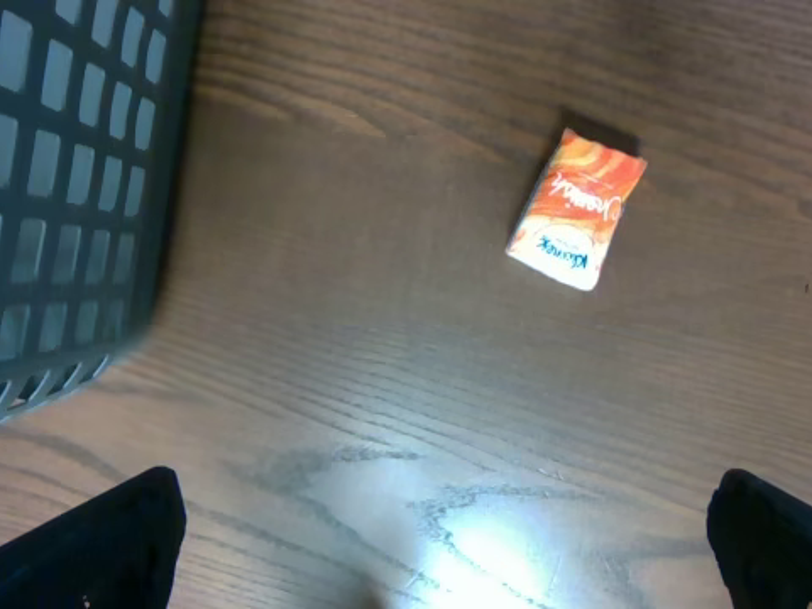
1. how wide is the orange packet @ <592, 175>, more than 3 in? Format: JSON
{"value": false}
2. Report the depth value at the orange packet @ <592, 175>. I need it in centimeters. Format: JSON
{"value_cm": 28.4}
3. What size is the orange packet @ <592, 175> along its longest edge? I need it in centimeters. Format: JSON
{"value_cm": 7.3}
